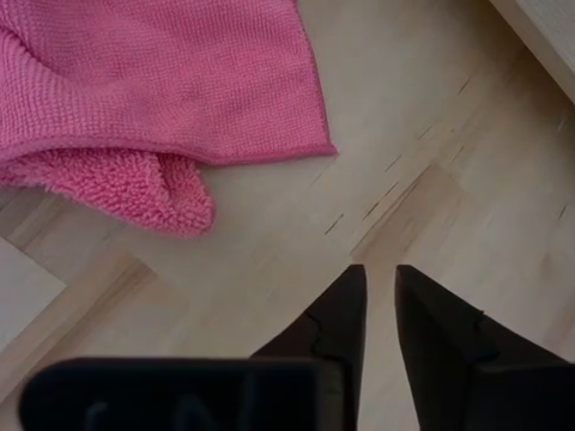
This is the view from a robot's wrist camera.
the pink cloth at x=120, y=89 lateral displacement from the jaws	10 centimeters to the left
gripper advance to level with the pink cloth	6 centimeters
